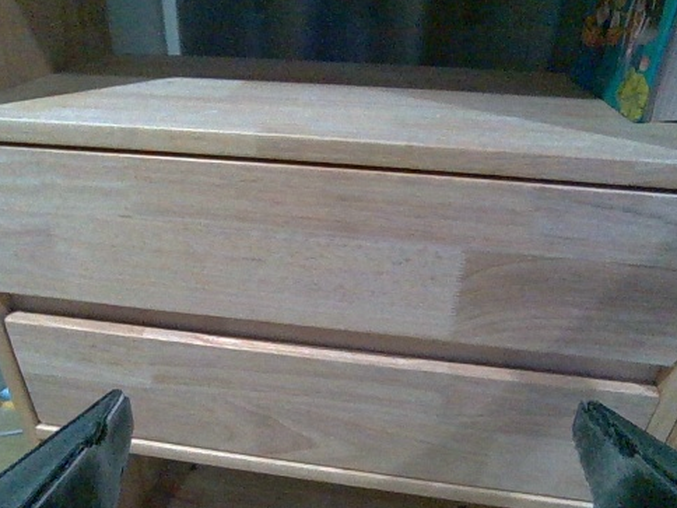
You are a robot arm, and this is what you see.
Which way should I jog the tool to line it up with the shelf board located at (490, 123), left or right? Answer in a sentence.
The side of the gripper that the shelf board located at (490, 123) is on is the right.
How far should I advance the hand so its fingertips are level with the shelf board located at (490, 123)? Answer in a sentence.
The gripper's remaining advance to be level with the shelf board located at (490, 123) is 329 millimetres.
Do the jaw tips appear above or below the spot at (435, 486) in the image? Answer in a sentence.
The jaw tips appear above the spot at (435, 486) in the image.
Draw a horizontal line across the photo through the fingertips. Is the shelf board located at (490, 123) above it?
Yes.
